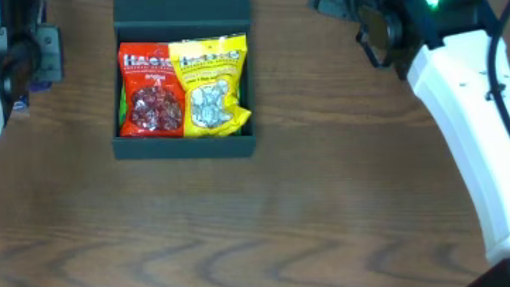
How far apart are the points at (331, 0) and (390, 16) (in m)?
0.170
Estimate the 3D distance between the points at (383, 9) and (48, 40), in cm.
40.1
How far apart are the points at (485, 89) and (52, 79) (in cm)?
49.4
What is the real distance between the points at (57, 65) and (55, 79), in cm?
1.8
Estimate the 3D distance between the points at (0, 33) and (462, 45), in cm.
42.8
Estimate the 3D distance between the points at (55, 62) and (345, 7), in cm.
34.3
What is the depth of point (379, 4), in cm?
55.4
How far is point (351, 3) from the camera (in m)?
0.664
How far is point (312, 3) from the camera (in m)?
0.716
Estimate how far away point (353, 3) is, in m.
0.652
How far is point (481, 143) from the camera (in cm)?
46.9
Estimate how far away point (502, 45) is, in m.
0.501
